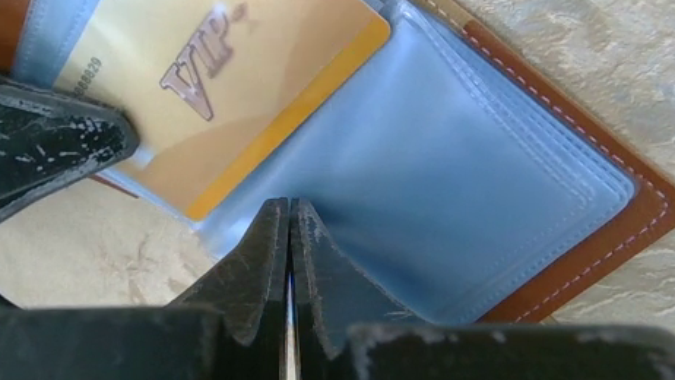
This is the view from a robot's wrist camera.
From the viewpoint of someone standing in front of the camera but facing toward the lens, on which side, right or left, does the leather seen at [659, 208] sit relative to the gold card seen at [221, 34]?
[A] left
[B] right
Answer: [A]
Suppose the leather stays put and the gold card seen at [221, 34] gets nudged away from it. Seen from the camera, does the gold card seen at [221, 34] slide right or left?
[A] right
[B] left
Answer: [B]
